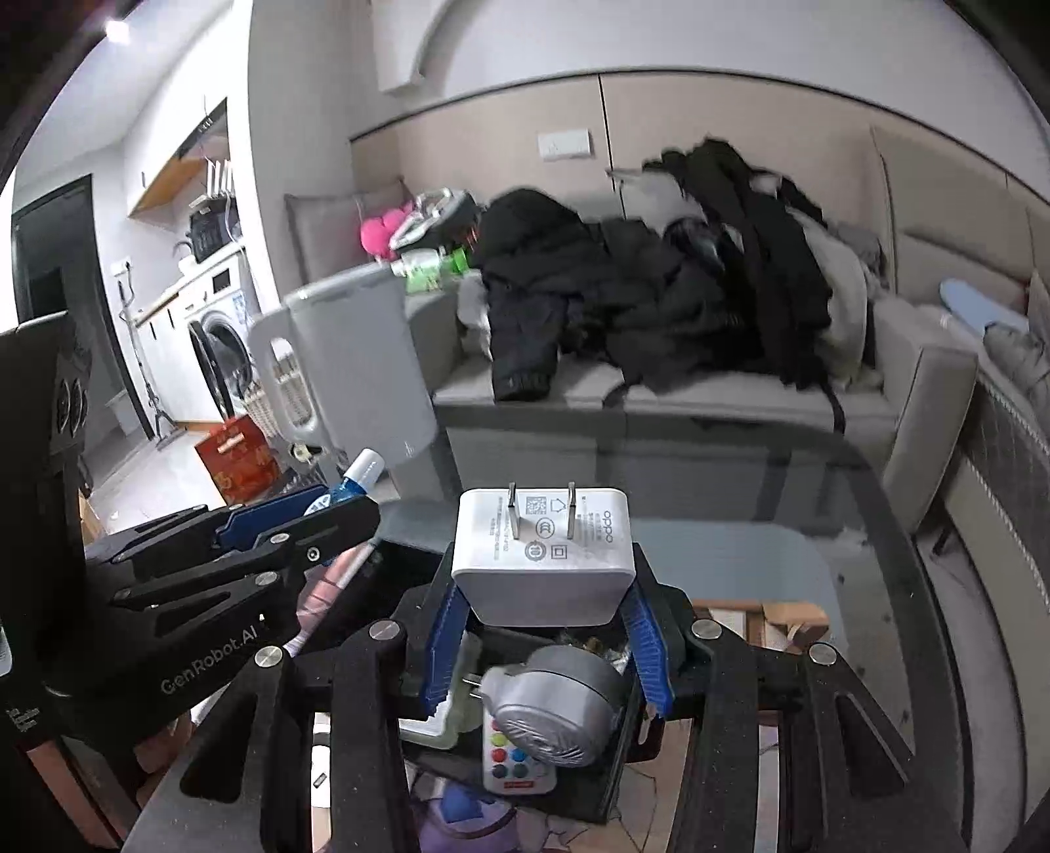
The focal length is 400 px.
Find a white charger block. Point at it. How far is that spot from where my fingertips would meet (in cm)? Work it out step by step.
Where the fingertips would meet: pixel (546, 565), depth: about 12.9 cm
White charger block: pixel (541, 579), depth: about 9.4 cm
Ahead = object depth - fingertip depth = 9.4 - 12.9 = -3.5 cm
Right of the fingertips: about -0.2 cm
Down from the fingertips: about -0.6 cm
Total distance = sqrt(ahead^2 + right^2 + down^2) = sqrt((-3.5)^2 + (-0.2)^2 + (-0.6)^2) = 3.6 cm
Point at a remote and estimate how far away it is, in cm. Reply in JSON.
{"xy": [508, 771], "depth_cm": 16.7}
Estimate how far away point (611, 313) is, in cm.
80.3
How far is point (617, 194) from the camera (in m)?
1.093
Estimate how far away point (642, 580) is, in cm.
9.8
